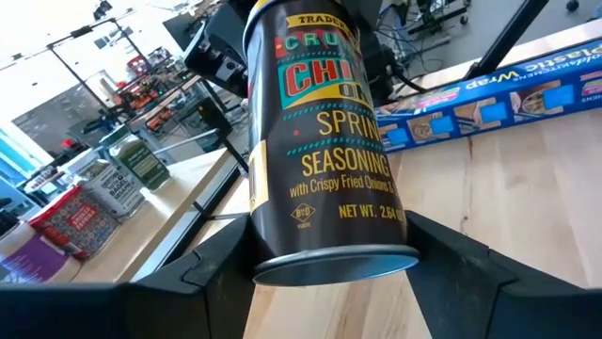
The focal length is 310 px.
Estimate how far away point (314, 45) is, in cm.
10.4
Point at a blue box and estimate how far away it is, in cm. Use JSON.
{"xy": [542, 88], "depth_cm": 36.5}
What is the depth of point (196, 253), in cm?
7.5
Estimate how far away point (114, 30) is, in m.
3.67
